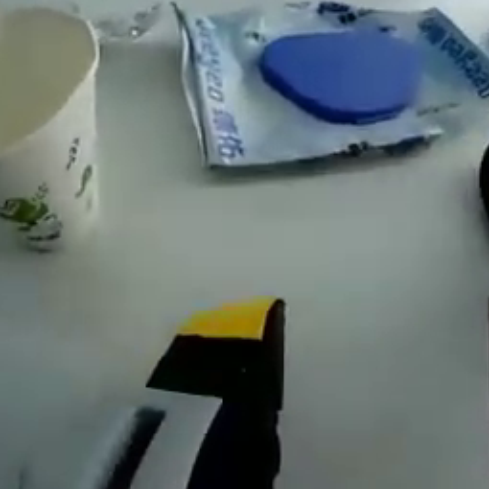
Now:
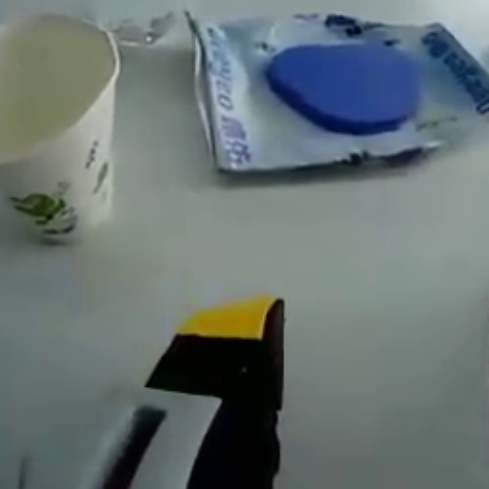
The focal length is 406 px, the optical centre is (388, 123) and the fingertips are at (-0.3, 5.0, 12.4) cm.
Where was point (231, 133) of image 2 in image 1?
[223, 127]
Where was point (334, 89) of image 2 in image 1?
[330, 78]
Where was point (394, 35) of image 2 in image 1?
[389, 21]
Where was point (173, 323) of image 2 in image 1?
[172, 324]
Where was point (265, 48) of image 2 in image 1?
[256, 38]
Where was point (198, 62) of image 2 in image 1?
[186, 54]
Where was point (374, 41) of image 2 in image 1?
[369, 27]
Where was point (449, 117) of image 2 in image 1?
[449, 104]
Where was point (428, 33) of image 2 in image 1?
[425, 19]
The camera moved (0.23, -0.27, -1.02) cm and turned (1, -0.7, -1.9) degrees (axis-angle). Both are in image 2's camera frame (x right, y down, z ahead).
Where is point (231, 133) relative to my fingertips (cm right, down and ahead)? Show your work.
Match in image 1: (223, 127)
Lens distortion: small
Corrected for the turn = (223, 127) rotated by (-1, 0.7, 1.9) degrees = (229, 129)
Disparity in y = 129 - 133 = -4 px, too small to triangulate
Depth ~ 19.7 cm
Right of the camera ~ -8.0 cm
Down from the camera ~ 0.5 cm
From the fingertips = (right, down, depth) - fingertips = (-8.0, 0.5, 19.7) - (-0.3, 5.0, 12.4) = (-7.7, -4.5, 7.3) cm
Would the fingertips close on that exact spot? no
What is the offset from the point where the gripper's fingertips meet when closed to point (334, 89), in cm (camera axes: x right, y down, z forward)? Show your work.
Match in image 1: (330, 78)
Lens distortion: small
Corrected for the turn = (330, 78) rotated by (-1, 0.7, 1.9) degrees = (337, 83)
Disparity in y = 83 - 89 = -6 px, too small to triangulate
Depth ~ 24.6 cm
Right of the camera = (x - centre x) * depth / focal length = (334 - 388) * 24.6 / 406 = -3.3 cm
Down from the camera = (y - centre y) * depth / focal length = (89 - 123) * 24.6 / 406 = -2.1 cm
From the fingertips = (right, down, depth) - fingertips = (-3.3, -2.1, 24.6) - (-0.3, 5.0, 12.4) = (-3.0, -7.1, 12.2) cm
Would the fingertips close on that exact spot? no
